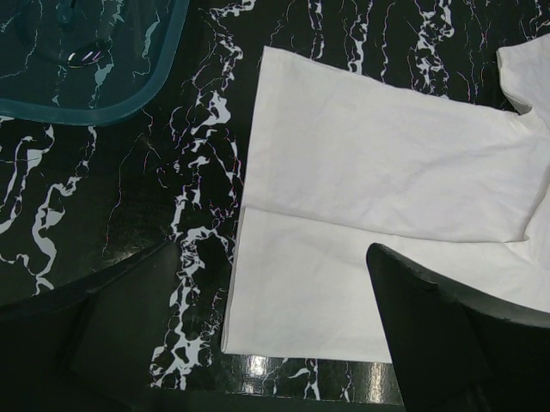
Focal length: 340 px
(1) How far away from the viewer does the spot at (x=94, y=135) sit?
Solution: In this image, the depth of the spot at (x=94, y=135) is roughly 34 centimeters.
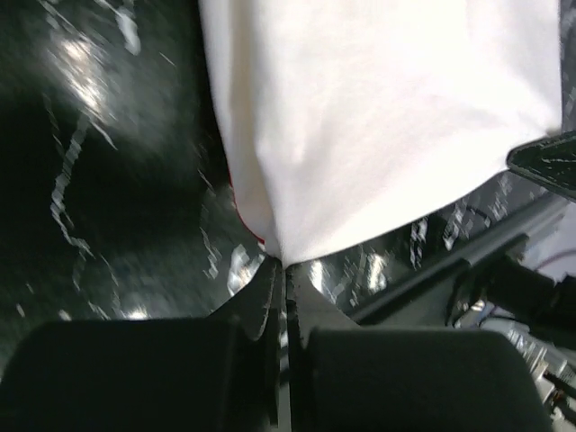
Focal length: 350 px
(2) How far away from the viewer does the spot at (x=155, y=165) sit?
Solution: In this image, the depth of the spot at (x=155, y=165) is roughly 13 centimeters.
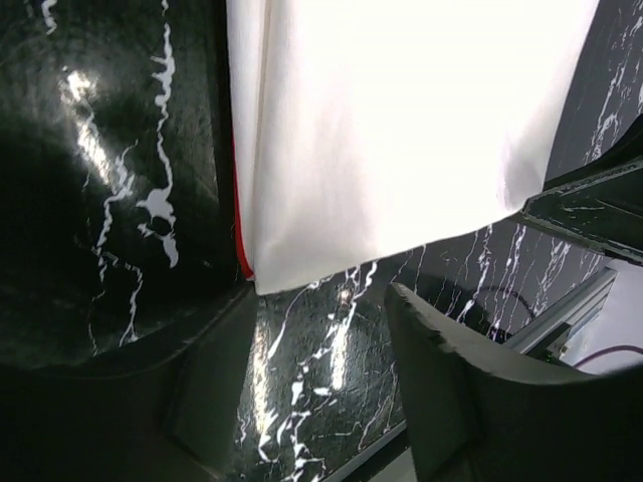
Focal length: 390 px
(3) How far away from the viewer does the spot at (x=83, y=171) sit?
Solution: In this image, the depth of the spot at (x=83, y=171) is roughly 10 centimeters.
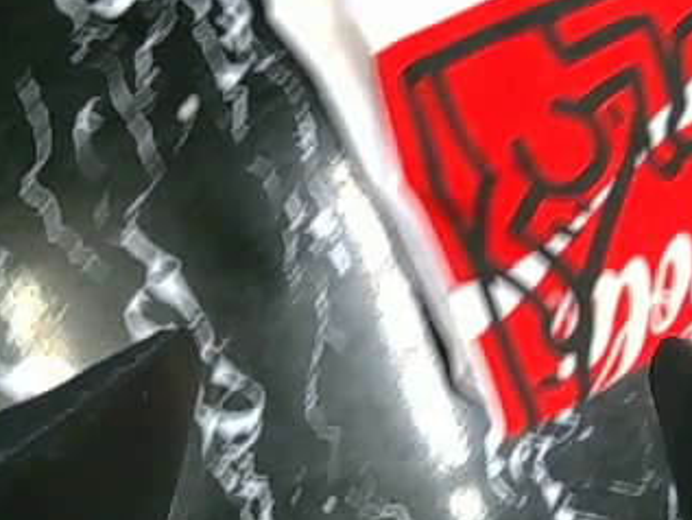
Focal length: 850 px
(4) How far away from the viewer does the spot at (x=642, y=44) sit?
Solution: In this image, the depth of the spot at (x=642, y=44) is roughly 35 centimeters.
